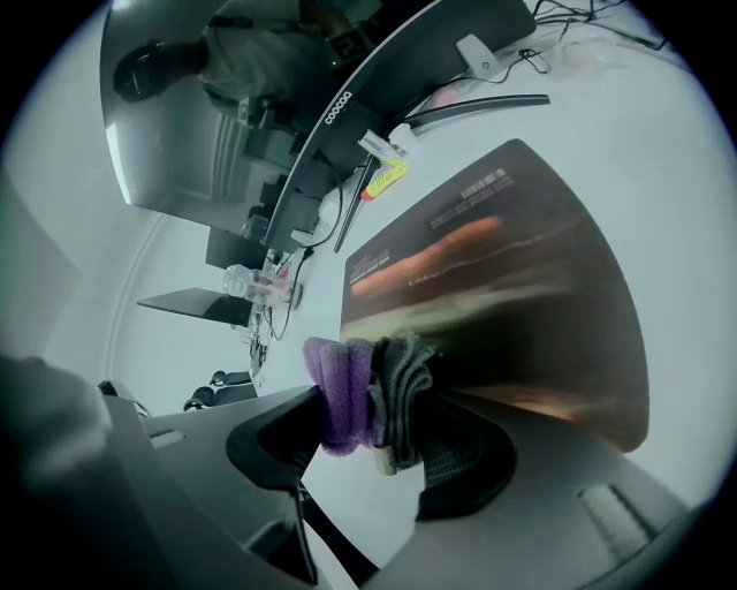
camera-to-spot at (501, 420) distance: 43 mm
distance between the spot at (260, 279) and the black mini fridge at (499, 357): not in the image
the spot at (349, 390) z distance from camera: 81 mm
cloth in frame: yes
